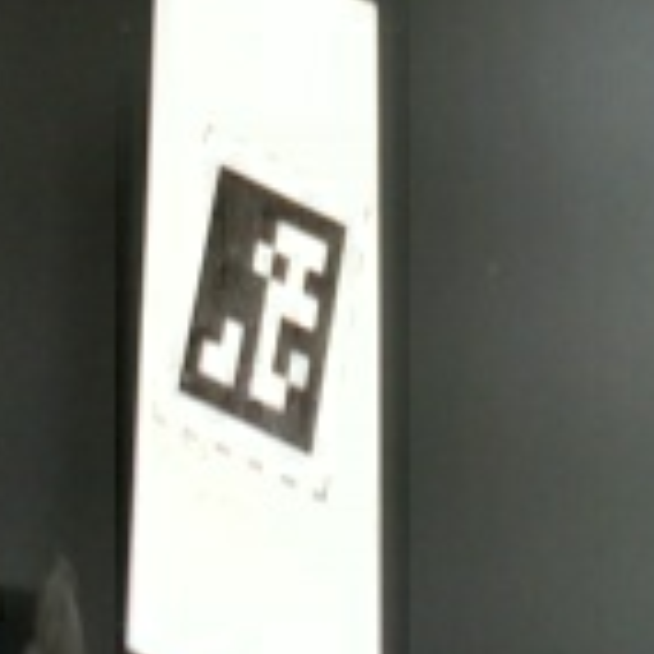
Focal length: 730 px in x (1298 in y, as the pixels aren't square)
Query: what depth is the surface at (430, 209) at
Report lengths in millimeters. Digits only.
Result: 144
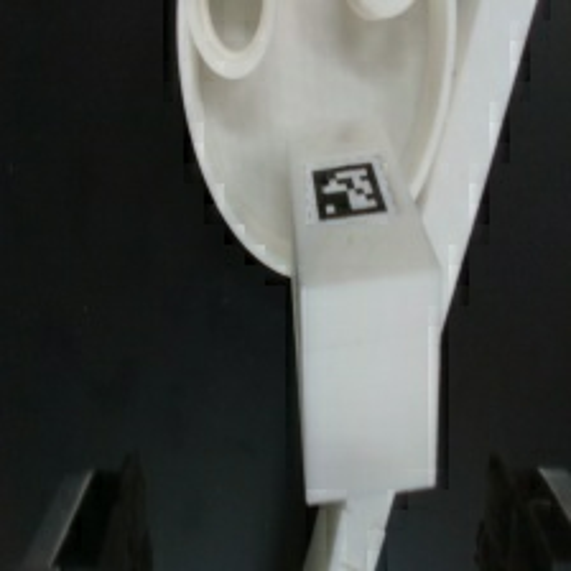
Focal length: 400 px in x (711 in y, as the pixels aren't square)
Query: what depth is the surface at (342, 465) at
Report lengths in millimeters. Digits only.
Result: 111
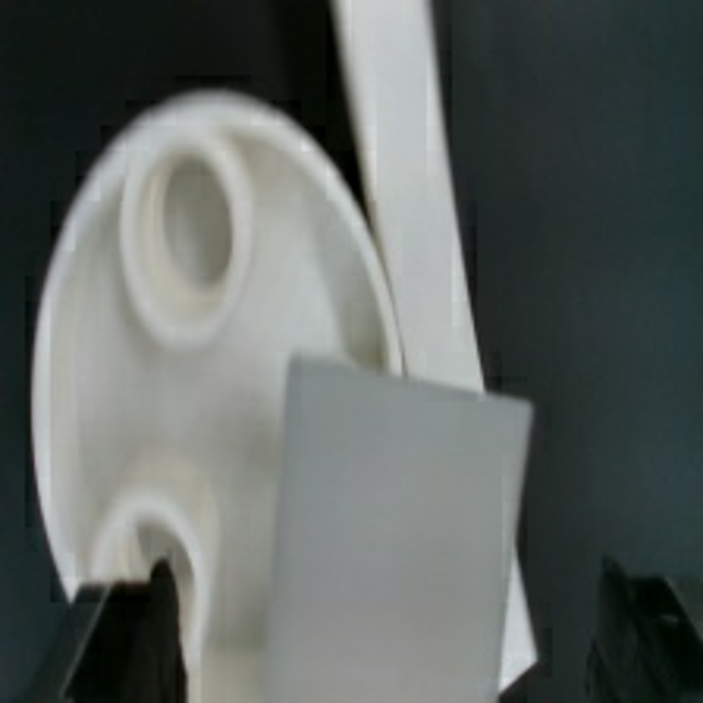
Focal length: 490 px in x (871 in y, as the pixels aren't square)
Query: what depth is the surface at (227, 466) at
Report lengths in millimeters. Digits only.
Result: 162
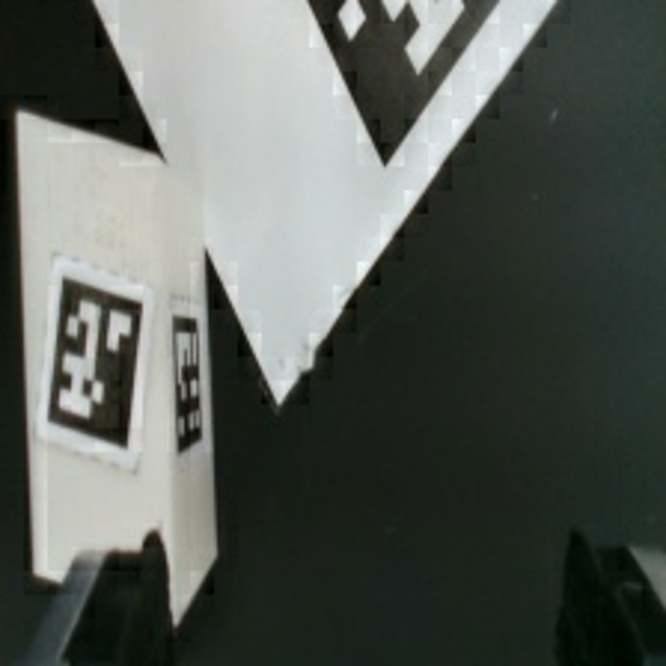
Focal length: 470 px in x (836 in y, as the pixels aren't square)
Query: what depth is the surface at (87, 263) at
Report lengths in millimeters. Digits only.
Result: 115
